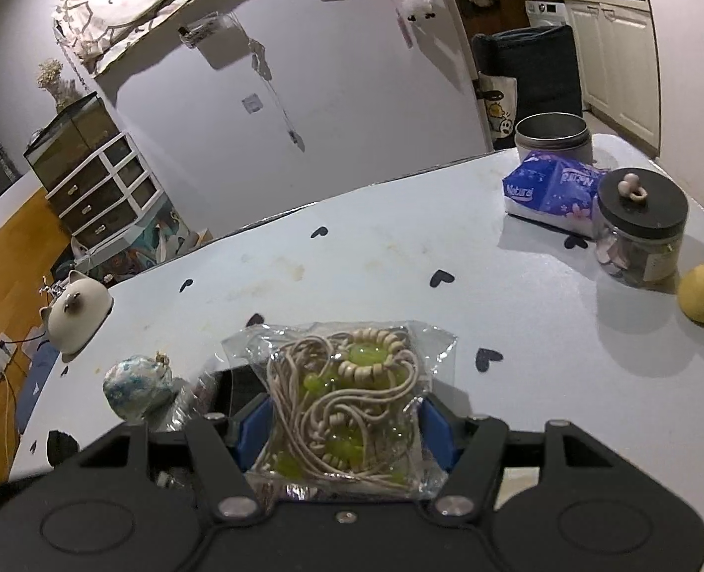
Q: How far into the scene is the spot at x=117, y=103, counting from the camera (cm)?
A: 101.1 centimeters
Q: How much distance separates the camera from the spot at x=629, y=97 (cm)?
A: 144.6 centimeters
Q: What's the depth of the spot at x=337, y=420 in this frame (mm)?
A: 123 millimeters
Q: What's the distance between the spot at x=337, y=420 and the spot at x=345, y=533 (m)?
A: 0.076 meters
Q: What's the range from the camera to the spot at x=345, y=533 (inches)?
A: 1.9 inches
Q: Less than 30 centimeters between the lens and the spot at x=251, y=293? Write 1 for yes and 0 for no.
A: 0
